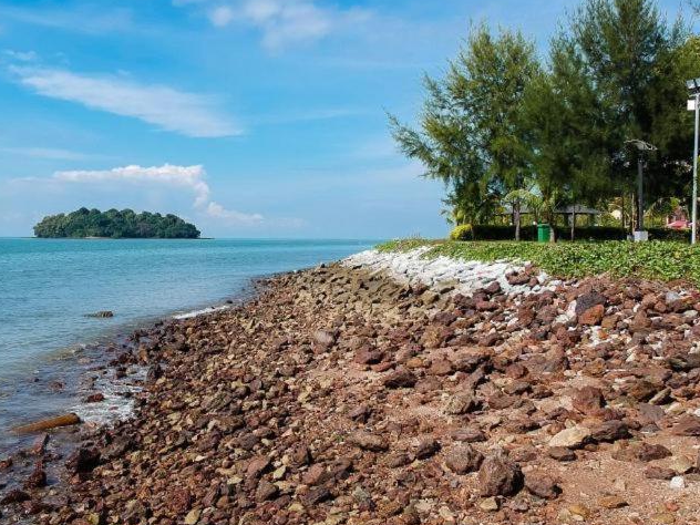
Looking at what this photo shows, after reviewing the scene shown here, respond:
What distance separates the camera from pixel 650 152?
28.3 m

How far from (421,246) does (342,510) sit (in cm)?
2793

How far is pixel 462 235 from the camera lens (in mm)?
37984

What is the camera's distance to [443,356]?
11381 millimetres

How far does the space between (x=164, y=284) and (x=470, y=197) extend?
21491 millimetres

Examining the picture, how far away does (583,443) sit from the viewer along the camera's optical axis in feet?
23.5

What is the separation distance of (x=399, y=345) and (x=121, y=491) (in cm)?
643

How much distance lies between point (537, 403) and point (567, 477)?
7.14 ft

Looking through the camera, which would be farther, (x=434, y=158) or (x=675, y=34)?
(x=434, y=158)

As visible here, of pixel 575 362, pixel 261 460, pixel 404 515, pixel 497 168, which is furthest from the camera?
pixel 497 168

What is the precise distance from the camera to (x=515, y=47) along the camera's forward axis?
113ft

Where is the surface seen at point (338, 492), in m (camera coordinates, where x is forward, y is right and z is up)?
(6.86, -0.14, -2.37)

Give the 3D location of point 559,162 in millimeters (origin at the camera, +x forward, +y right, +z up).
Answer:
(29650, 9215, 4466)

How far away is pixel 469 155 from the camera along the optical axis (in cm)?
3530

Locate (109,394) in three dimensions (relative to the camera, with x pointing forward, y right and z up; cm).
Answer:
(1364, -514, -282)

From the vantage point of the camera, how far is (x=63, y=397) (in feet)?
44.4

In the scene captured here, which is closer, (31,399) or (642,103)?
(31,399)

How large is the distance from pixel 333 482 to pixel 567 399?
11.2 feet

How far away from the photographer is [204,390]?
42.4 ft

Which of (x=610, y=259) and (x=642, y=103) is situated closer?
(x=610, y=259)

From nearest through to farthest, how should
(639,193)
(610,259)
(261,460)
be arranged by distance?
(261,460)
(610,259)
(639,193)

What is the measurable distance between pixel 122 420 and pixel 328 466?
5.66 meters

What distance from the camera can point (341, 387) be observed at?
11.2 m
